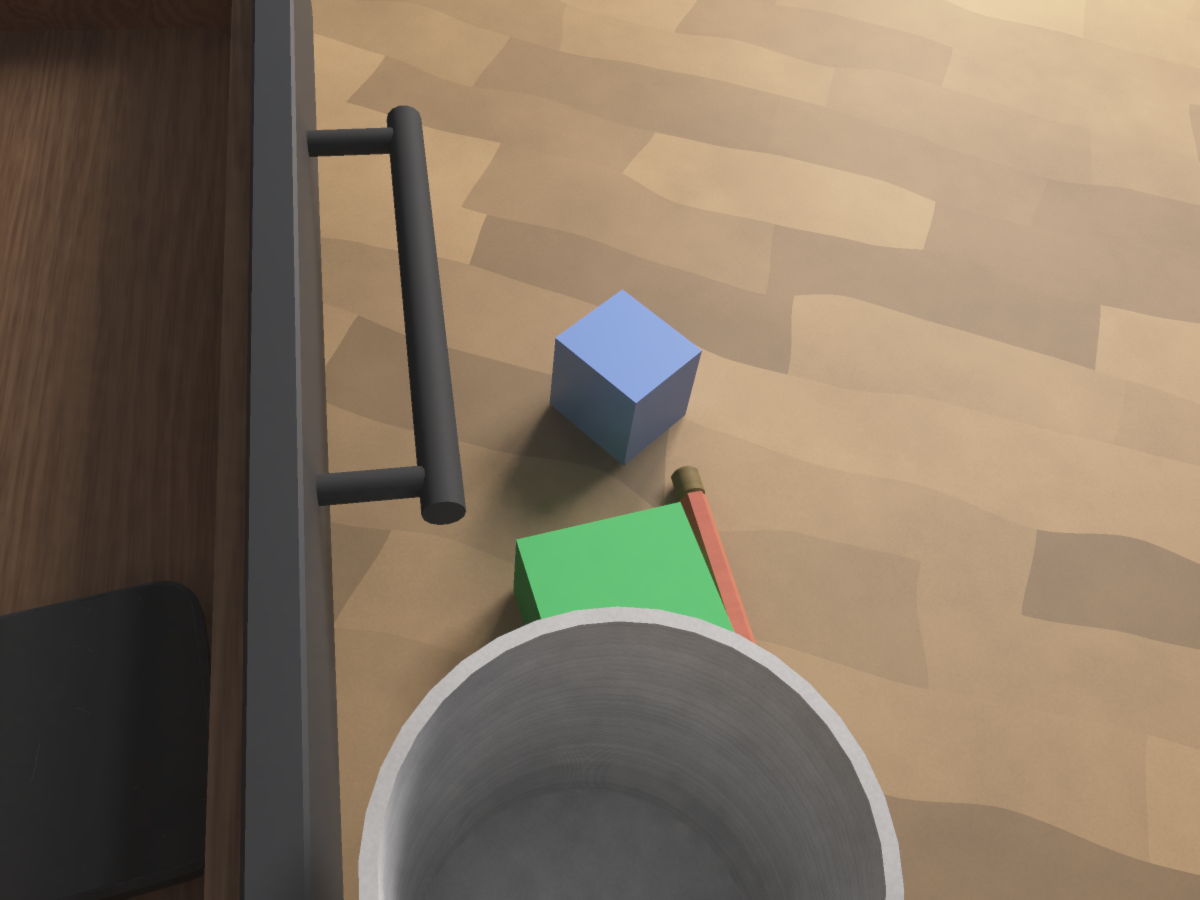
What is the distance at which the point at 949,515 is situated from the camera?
35.0 cm

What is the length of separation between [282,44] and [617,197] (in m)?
0.140

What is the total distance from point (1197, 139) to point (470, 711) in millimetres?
421

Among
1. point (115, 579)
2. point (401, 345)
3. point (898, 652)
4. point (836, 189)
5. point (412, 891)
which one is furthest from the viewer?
point (836, 189)

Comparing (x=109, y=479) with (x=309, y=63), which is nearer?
(x=109, y=479)

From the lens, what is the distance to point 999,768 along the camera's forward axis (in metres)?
0.304

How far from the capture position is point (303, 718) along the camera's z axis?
0.686 ft

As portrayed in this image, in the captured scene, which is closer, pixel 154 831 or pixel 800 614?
pixel 154 831

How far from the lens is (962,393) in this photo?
1.244 ft

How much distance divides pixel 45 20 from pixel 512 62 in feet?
0.573

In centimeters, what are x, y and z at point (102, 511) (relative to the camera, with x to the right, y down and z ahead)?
(-13.4, 1.7, 30.0)

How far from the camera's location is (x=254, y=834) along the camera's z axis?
19.6cm

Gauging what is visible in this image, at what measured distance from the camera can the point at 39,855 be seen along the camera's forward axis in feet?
0.794

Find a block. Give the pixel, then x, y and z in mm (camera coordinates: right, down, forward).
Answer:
(623, 376), at (7, -22, 328)

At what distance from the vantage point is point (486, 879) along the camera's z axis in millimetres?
271

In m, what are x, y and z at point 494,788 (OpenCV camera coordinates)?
(-0.025, 0.079, 0.261)

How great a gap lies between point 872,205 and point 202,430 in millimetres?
261

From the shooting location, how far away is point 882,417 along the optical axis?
370 millimetres
